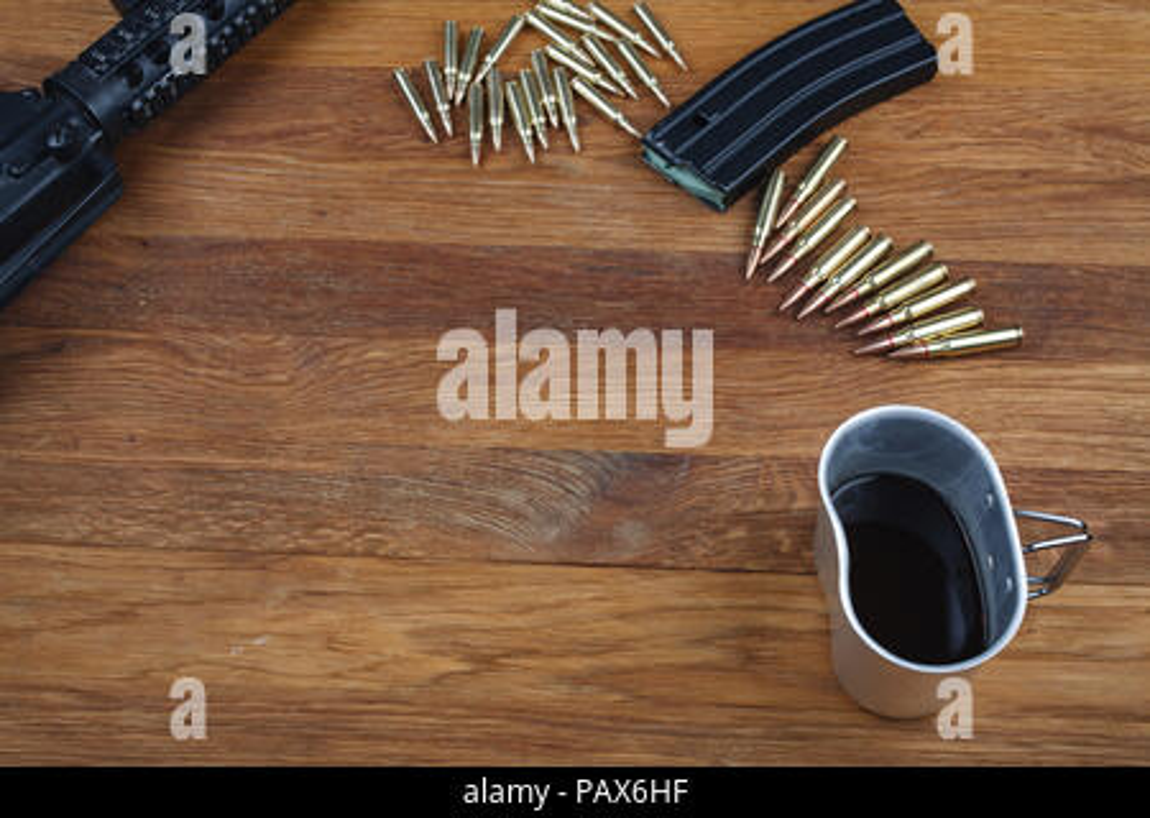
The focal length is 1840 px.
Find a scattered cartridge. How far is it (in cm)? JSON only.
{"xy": [962, 343], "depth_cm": 77.9}
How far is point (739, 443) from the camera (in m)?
0.77
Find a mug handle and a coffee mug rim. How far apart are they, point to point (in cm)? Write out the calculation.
Mug handle: at (1056, 543), depth ≈ 68.4 cm
Coffee mug rim: at (847, 558), depth ≈ 66.2 cm
Gap in the image plane ≈ 8.1 cm
Depth gap = 68.4 - 66.2 = 2.2 cm
Straight-line distance = sqrt(gap in the image plane^2 + depth gap^2) = sqrt(8.1^2 + 2.2^2) = 8.4 cm
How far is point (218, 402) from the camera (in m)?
0.79
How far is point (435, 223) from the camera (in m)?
0.83
